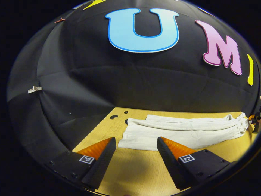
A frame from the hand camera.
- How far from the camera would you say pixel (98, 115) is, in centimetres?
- ~56.0cm.
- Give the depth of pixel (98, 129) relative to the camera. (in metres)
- ~0.356m.
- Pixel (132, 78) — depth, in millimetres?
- ~364mm.
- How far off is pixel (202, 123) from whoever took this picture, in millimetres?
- ~310mm.
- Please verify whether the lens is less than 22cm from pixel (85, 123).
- No.
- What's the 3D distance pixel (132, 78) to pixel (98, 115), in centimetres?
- ~38.0cm.
